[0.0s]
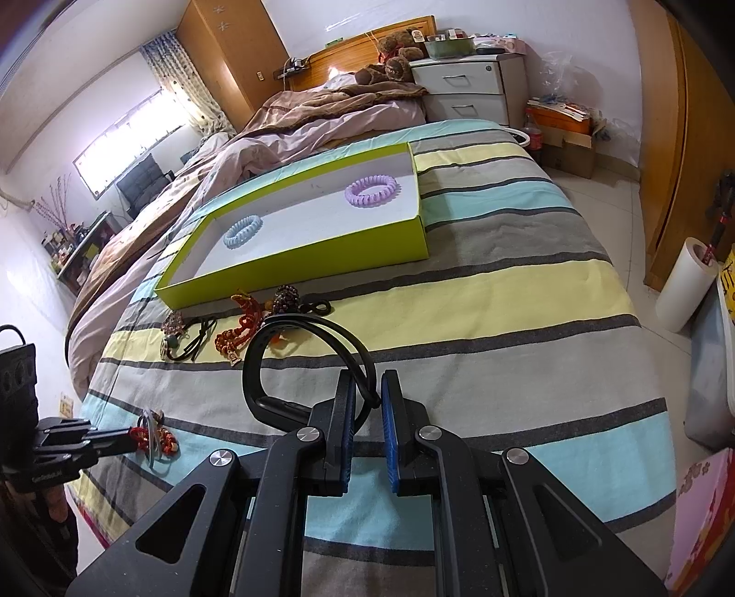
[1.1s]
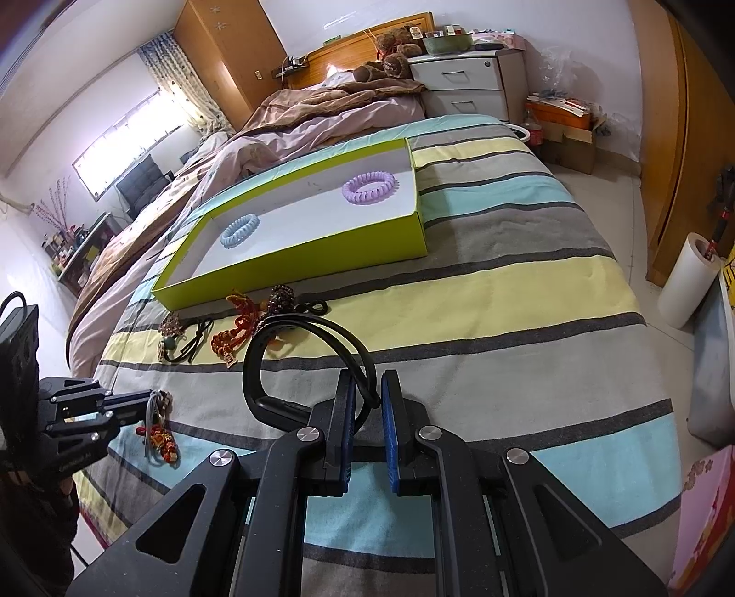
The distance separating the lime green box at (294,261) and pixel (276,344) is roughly 0.058m.
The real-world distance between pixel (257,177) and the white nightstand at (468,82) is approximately 0.950m.
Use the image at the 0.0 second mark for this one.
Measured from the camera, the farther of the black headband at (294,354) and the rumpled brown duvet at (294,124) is the rumpled brown duvet.
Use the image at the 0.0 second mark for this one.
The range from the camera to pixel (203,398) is 0.174m.
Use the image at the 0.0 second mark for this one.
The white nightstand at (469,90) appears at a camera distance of 0.816m.
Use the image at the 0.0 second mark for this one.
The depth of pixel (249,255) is 0.269m.
